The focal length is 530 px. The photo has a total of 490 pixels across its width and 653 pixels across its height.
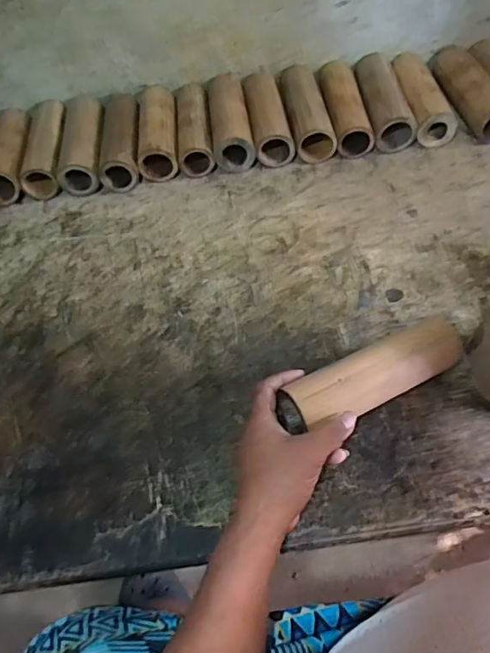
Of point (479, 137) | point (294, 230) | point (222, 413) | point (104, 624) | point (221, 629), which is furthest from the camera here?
point (479, 137)

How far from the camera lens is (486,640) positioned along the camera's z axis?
30.0cm

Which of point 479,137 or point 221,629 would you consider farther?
point 479,137

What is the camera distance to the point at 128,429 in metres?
0.541

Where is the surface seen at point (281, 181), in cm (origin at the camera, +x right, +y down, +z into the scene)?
(5.2, -20.5, 74.1)

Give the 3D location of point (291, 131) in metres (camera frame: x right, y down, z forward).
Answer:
(0.066, -0.274, 0.736)

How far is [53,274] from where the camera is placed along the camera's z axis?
67.7 centimetres

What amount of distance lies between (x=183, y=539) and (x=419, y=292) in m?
0.368

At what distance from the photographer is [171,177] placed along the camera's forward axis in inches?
29.70

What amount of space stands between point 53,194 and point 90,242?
0.379 feet

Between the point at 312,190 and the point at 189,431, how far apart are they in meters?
0.381

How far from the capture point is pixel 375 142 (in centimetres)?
74.2

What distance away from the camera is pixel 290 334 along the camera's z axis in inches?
23.07

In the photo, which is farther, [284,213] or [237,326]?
[284,213]

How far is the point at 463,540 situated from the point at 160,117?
34.17 inches

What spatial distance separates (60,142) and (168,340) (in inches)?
14.38

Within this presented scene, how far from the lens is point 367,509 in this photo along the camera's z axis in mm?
471

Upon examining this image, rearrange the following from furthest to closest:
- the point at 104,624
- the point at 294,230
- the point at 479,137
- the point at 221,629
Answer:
the point at 479,137 > the point at 294,230 > the point at 104,624 > the point at 221,629

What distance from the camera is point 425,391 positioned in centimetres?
52.9

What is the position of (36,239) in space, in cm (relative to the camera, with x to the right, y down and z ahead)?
(-28.2, -11.7, 71.1)

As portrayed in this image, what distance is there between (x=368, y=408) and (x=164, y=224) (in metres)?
0.388

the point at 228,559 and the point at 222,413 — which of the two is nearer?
the point at 228,559

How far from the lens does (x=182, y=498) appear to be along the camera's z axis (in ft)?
1.645
